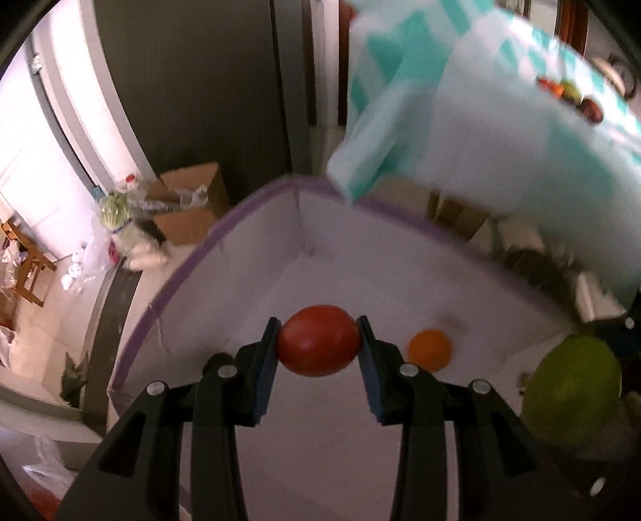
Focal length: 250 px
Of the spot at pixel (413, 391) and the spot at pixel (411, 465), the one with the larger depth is the spot at pixel (413, 391).
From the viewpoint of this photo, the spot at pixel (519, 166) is 0.08 m away.
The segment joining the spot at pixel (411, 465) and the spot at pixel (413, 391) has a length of 0.03 m.
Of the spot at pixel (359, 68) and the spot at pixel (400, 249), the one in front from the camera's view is the spot at pixel (359, 68).
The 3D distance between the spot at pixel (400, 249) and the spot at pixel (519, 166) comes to 0.13 m.
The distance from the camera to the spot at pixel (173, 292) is 0.16 m.
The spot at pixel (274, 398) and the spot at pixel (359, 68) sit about 0.29 m from each other.
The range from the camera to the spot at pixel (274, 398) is 0.22 m.
